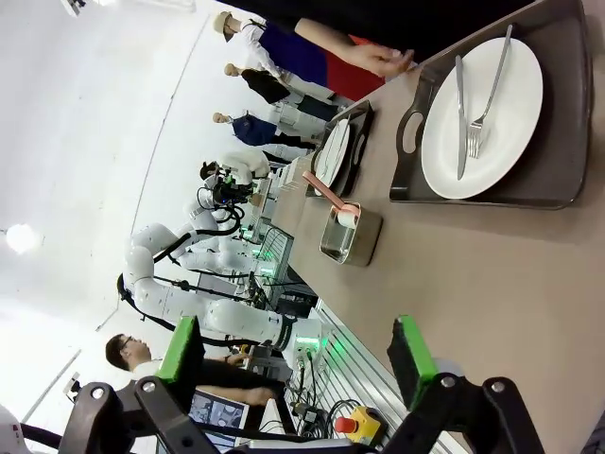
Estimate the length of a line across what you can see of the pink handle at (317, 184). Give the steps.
Actual size: about 10.8 cm
Edge pixels: (304, 172), (342, 207)
Apparent size = sqrt((342 - 304)^2 + (207 - 172)^2) = 52 px
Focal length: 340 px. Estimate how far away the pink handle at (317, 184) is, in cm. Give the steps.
Depth = focal length * actual size / apparent size = 340 * 10.8 / 52 = 70.6 cm
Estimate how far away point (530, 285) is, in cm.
30.2
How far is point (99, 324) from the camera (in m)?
4.220
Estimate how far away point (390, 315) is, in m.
0.544
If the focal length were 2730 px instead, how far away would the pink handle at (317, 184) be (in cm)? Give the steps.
Depth = focal length * actual size / apparent size = 2730 * 10.8 / 52 = 567.0 cm
